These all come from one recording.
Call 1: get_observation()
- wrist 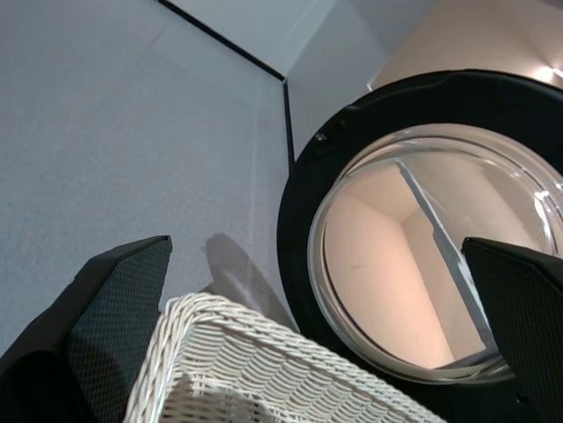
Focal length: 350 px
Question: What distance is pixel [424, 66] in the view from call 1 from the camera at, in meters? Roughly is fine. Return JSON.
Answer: {"result_m": 0.96}

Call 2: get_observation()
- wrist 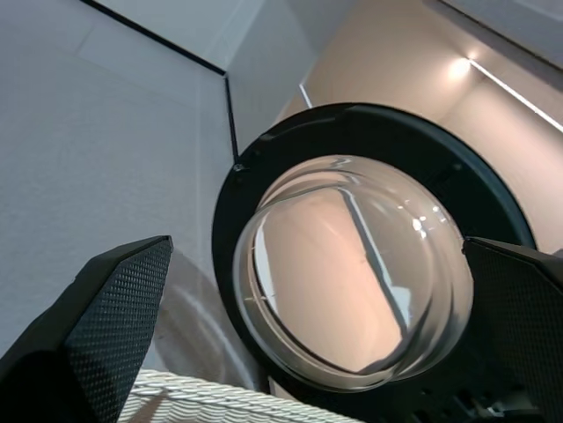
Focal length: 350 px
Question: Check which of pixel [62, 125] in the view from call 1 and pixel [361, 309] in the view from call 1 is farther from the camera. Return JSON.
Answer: {"result": "pixel [62, 125] in the view from call 1"}

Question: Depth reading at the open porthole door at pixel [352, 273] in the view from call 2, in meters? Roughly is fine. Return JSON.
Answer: {"result_m": 0.42}

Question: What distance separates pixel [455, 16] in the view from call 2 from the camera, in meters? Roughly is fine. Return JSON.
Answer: {"result_m": 0.58}

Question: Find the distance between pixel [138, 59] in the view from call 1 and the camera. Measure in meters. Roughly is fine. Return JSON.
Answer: {"result_m": 1.10}

